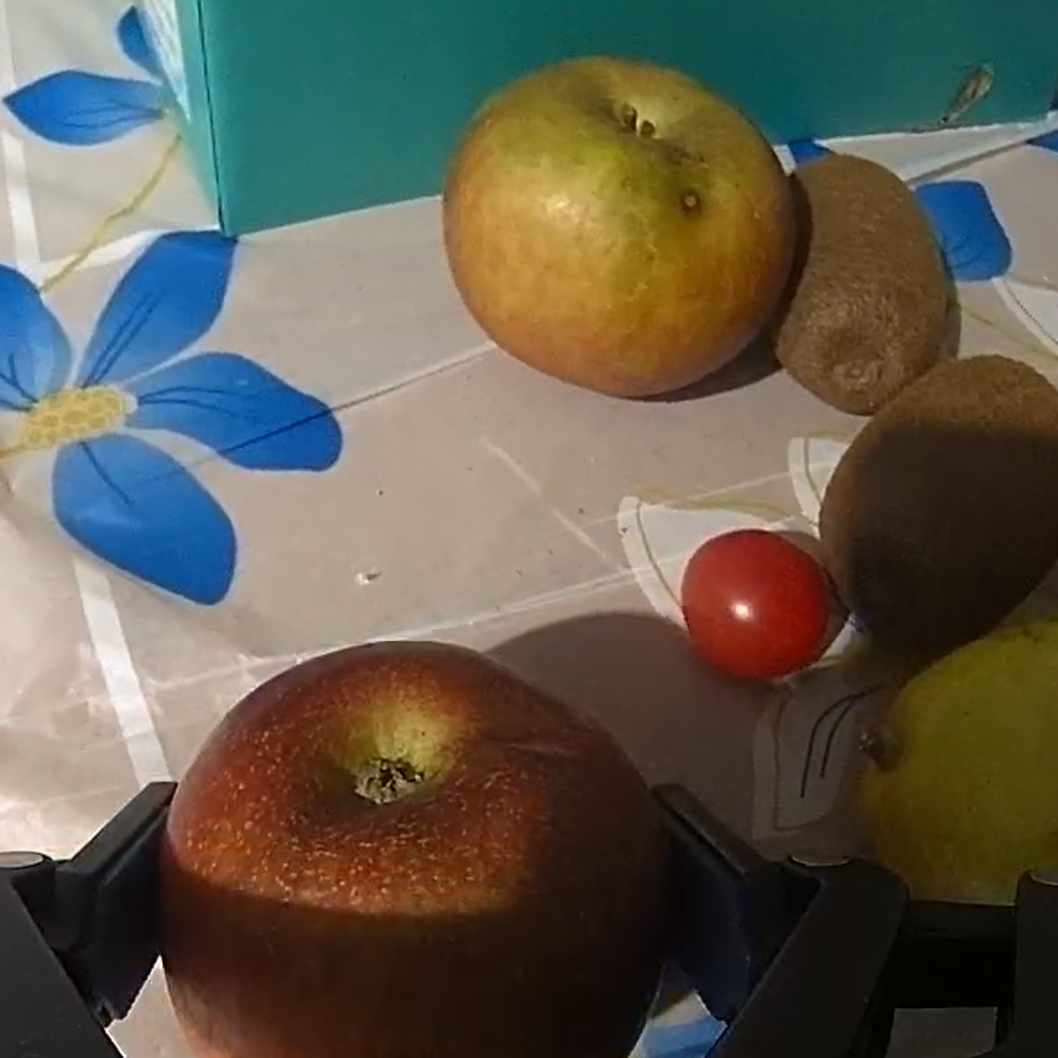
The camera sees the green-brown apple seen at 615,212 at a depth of 7 in.
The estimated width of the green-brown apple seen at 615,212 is 3 in.
